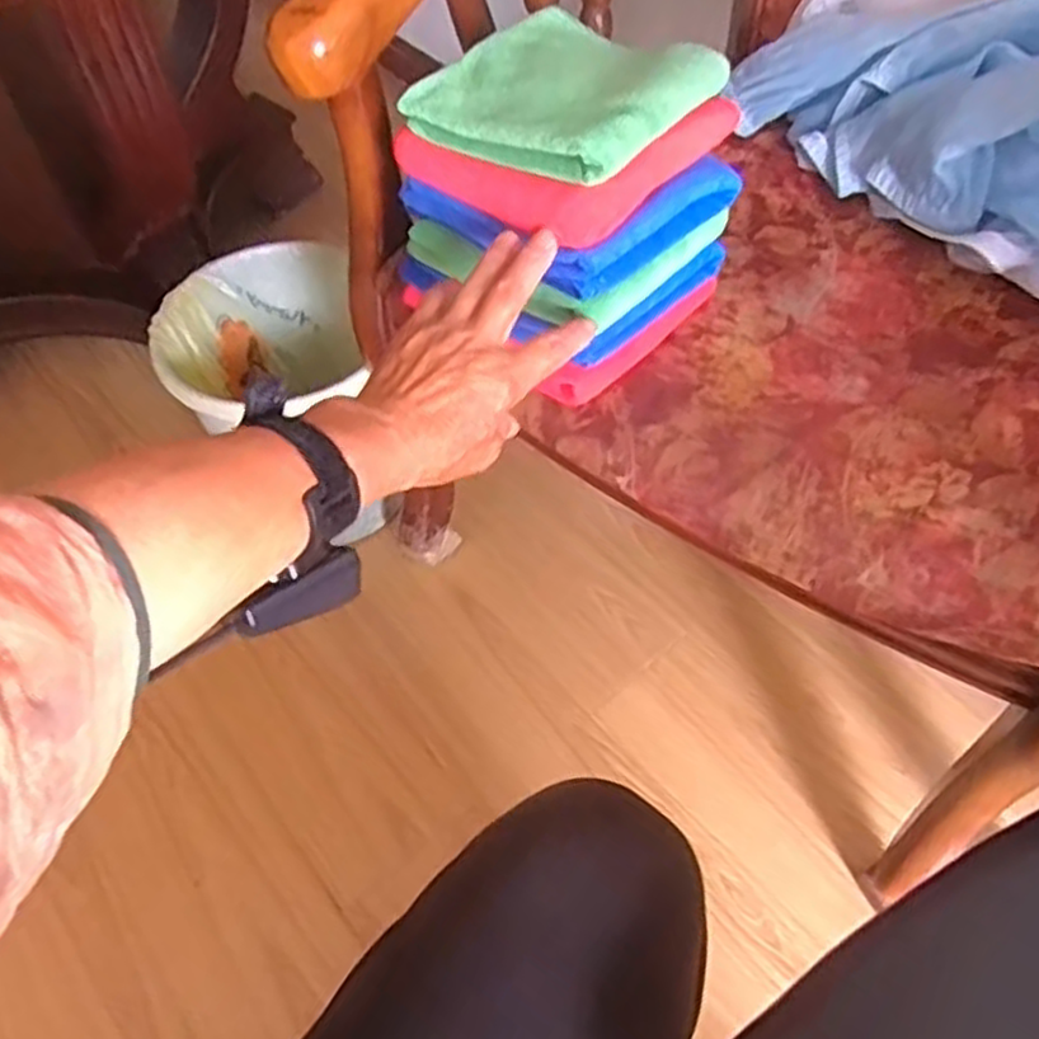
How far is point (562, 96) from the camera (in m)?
0.538
